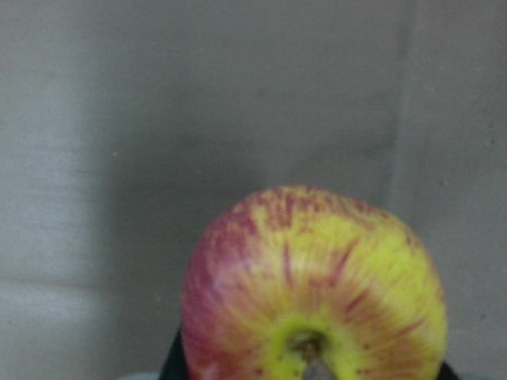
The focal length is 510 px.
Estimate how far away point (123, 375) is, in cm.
20.7
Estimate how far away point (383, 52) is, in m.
0.181
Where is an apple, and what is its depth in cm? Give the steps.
Position in the image: (314, 309)
Endpoints: (182, 315), (445, 315)
Apparent span = 445 - 182 = 263 px
Physical span ≈ 6.1 cm
Depth = focal length · physical span / apparent span = 510 · 6.1 / 263 = 11.8 cm
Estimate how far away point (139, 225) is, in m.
0.196
